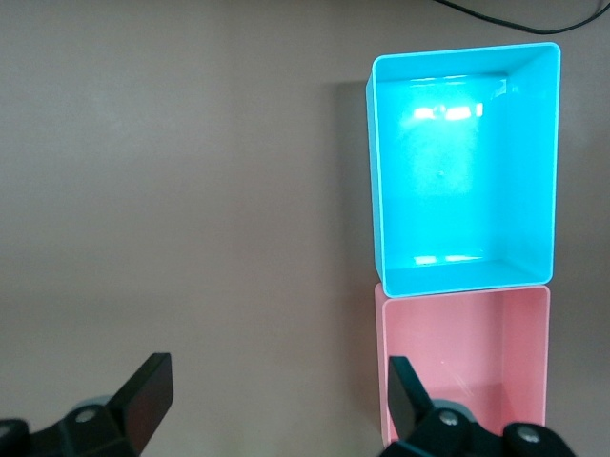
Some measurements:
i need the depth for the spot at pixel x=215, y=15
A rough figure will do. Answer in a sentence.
The spot at pixel x=215, y=15 sits about 54 cm away.
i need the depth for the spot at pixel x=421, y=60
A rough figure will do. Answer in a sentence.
The spot at pixel x=421, y=60 sits about 47 cm away.
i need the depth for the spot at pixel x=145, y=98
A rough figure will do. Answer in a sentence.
The spot at pixel x=145, y=98 sits about 56 cm away.
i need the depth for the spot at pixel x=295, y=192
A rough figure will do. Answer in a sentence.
The spot at pixel x=295, y=192 sits about 59 cm away.
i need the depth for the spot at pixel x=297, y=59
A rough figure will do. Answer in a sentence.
The spot at pixel x=297, y=59 sits about 55 cm away.
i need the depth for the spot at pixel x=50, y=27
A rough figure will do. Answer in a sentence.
The spot at pixel x=50, y=27 sits about 54 cm away.
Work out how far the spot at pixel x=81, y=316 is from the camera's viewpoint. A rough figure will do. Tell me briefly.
61 cm from the camera.
